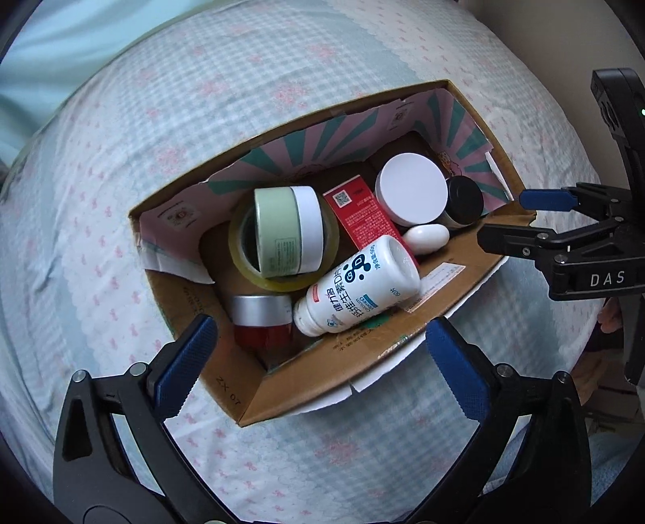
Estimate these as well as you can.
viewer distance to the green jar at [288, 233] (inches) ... 6.2
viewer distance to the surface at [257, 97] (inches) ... 10.3
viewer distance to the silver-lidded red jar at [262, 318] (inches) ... 7.1
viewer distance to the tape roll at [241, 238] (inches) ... 7.7
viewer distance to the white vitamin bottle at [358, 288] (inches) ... 6.4
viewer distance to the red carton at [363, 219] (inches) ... 8.4
